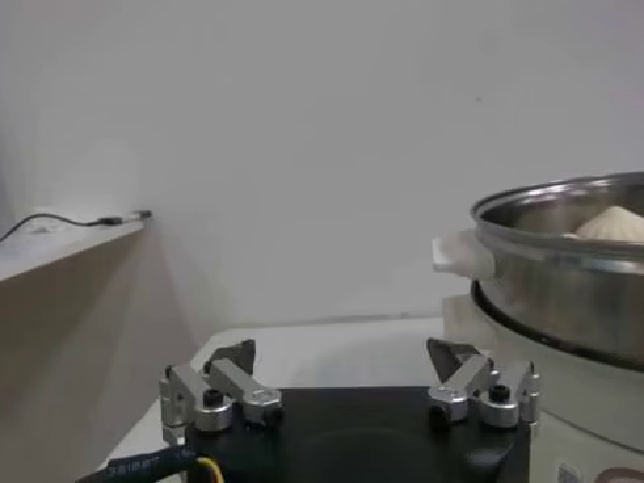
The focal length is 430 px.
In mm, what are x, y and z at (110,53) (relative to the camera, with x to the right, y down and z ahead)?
(-336, -299, 681)

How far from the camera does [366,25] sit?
0.616 metres

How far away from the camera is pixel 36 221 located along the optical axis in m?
0.758

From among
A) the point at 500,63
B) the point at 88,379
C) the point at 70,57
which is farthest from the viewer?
the point at 88,379

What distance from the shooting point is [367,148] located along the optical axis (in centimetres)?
65.4

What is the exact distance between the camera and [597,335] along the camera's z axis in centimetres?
24.7

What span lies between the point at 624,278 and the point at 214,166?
1.944ft

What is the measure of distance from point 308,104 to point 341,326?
351 mm

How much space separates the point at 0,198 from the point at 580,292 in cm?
90.1

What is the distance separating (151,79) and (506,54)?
0.533 meters

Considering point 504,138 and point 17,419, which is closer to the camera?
point 504,138

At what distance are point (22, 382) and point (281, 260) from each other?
1.963 feet

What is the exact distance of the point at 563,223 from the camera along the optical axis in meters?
0.436

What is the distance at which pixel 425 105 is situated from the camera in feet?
2.059

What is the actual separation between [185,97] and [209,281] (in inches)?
11.91

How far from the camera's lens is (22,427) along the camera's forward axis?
86.9 cm

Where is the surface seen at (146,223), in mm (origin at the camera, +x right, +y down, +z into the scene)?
(-301, -30, 735)

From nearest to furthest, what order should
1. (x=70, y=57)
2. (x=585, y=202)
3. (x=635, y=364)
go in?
1. (x=635, y=364)
2. (x=585, y=202)
3. (x=70, y=57)

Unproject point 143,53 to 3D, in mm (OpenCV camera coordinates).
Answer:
(-280, -295, 674)

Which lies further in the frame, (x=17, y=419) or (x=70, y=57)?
(x=17, y=419)

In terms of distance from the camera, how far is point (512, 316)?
12.03 inches

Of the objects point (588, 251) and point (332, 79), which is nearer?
point (588, 251)

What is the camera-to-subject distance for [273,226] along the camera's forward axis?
704 mm
